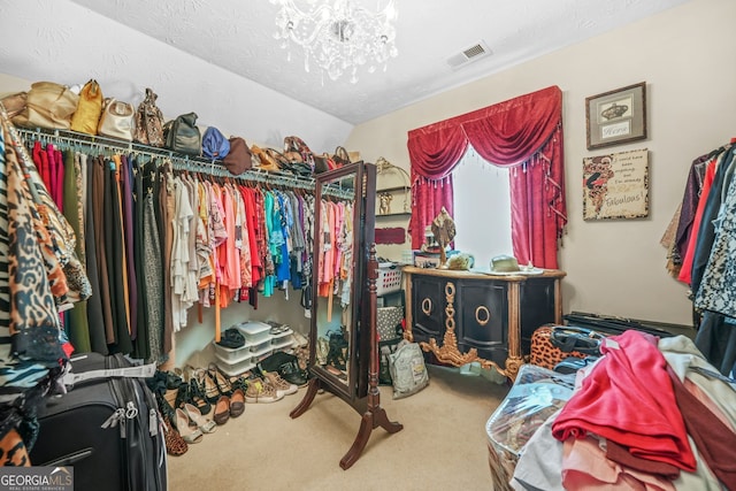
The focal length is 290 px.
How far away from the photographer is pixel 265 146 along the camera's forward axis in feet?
9.83

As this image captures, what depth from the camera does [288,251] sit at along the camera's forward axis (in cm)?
252

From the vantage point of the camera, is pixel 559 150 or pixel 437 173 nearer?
pixel 559 150

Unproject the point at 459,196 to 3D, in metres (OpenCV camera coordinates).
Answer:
(0.87, -0.47, 2.79)

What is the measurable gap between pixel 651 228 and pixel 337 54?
2.27 m

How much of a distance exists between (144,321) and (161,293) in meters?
0.19

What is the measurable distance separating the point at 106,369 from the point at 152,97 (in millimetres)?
1845

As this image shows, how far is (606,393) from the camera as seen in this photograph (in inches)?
35.9

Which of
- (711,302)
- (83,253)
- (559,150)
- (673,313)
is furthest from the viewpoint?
(559,150)

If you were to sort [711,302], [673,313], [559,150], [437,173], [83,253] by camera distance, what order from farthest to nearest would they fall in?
1. [437,173]
2. [559,150]
3. [673,313]
4. [83,253]
5. [711,302]

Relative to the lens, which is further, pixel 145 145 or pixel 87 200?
pixel 145 145

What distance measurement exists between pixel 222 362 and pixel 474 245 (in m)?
2.42

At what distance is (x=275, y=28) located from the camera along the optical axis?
1.92 meters

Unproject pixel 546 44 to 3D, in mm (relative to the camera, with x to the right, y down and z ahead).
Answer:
(1295, -1457, 2127)

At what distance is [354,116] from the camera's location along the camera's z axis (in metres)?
3.34

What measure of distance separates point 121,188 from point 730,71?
3.58 meters

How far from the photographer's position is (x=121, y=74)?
79.4 inches

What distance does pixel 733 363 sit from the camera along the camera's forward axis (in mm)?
1298

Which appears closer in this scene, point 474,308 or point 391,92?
point 474,308

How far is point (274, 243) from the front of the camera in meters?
2.43

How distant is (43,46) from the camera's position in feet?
5.67

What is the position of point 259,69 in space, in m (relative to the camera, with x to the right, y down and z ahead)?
(-0.88, -1.42, 2.37)

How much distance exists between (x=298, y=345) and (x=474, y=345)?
1589 millimetres
